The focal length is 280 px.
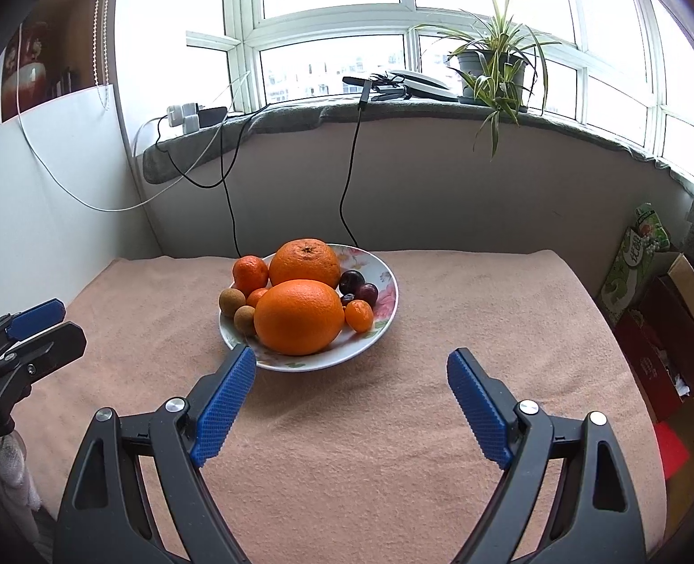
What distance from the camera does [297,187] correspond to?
45.3 centimetres

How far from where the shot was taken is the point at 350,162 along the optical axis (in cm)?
42.1

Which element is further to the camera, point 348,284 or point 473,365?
point 348,284

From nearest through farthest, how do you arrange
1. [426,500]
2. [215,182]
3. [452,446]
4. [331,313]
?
1. [426,500]
2. [452,446]
3. [331,313]
4. [215,182]

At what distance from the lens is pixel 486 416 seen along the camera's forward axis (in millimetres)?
72

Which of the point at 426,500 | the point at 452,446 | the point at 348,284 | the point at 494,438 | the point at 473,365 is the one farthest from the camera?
the point at 348,284

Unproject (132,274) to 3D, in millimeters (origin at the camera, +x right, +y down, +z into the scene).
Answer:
(-383, -11, 385)

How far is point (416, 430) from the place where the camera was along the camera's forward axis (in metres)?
0.176

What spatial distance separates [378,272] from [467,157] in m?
0.281

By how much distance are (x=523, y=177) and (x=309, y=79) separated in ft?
3.350

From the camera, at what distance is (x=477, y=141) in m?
0.375

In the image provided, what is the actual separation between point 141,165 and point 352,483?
677 mm

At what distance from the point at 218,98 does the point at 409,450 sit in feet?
3.947

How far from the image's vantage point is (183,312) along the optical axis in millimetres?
300

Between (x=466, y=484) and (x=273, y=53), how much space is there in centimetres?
140.5

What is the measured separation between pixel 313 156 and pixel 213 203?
22.3 cm

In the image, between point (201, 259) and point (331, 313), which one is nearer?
point (331, 313)

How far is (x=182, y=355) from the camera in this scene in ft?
0.814

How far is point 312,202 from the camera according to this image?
46.6 centimetres

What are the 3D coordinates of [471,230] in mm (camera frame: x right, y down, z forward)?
(231, -95, 472)

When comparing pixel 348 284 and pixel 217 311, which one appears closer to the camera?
pixel 348 284

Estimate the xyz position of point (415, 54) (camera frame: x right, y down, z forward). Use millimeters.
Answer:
(278, -928, 820)

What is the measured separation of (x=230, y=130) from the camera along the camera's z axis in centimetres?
40.0
